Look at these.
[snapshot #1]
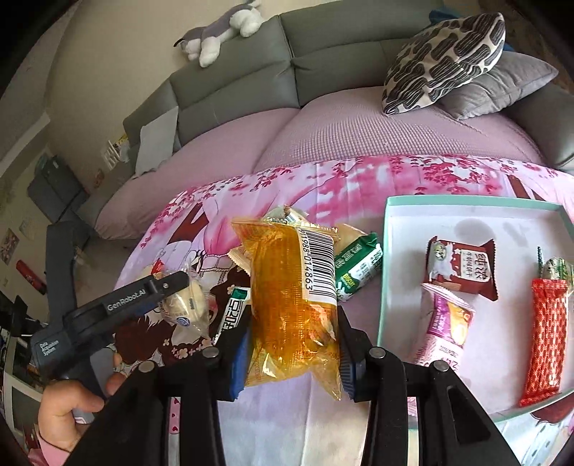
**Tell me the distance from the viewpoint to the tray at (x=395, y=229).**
about 23.4 centimeters

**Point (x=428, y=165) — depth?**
about 27.2 centimeters

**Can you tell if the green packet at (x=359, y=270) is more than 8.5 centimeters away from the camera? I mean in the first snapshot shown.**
yep

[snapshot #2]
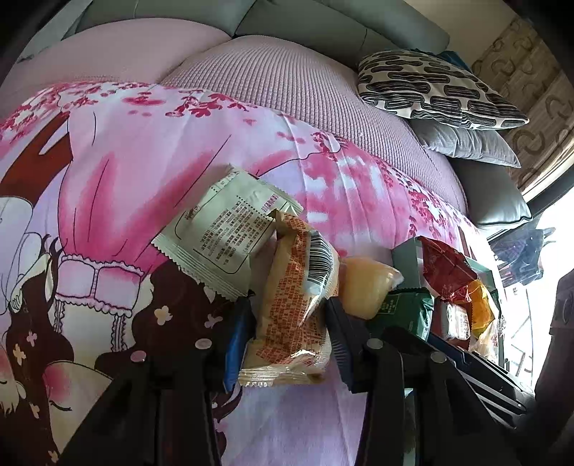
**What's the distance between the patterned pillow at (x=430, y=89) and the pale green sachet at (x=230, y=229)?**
about 48.3 centimeters

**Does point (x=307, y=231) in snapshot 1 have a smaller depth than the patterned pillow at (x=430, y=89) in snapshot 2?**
yep

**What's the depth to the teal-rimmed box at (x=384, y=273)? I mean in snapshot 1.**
about 18.0 centimeters

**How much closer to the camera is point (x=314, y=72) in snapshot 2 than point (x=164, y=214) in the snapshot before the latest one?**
14.3 centimeters

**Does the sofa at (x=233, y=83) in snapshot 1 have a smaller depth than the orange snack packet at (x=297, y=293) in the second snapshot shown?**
nope

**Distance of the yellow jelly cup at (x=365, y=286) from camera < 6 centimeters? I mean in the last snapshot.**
nope

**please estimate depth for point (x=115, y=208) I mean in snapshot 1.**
about 98.2 centimeters

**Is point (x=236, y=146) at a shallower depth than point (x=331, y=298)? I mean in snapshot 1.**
nope

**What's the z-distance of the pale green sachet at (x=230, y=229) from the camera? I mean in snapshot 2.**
about 12.4 centimeters

